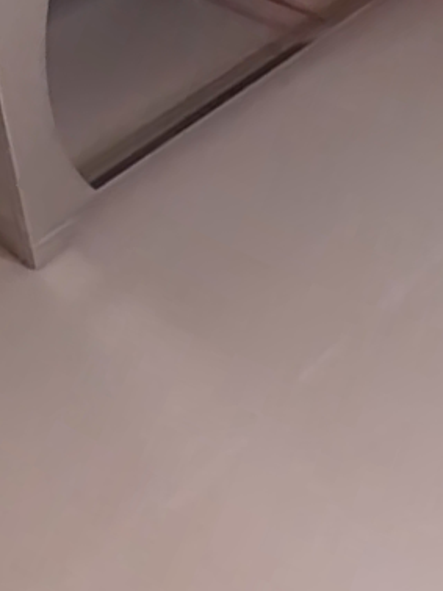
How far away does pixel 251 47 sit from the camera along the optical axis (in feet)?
5.855

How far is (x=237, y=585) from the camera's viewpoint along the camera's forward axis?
3.511 feet

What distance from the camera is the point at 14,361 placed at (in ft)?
4.269

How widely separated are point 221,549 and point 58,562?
0.204 m

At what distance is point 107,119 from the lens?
6.014 ft

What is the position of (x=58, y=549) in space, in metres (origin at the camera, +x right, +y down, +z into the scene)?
(-0.206, 0.320, 1.125)

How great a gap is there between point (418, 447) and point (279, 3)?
946 mm

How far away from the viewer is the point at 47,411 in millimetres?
1250

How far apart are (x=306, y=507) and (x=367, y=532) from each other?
79 mm

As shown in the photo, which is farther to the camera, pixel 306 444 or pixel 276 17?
pixel 276 17

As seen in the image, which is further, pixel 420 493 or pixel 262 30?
pixel 262 30

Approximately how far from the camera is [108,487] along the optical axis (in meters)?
1.175

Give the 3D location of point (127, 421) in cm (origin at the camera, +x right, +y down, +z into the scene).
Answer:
(-13.1, 17.4, 123.4)

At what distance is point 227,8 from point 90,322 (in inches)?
31.81

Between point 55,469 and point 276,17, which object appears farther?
point 276,17

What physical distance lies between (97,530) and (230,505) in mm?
172

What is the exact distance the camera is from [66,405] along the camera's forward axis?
1254 mm

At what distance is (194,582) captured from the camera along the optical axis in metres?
1.080

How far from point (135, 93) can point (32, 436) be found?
37.67 inches

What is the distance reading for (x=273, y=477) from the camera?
117.0 centimetres

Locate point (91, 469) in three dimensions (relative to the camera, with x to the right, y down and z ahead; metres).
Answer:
(-0.175, 0.234, 1.195)
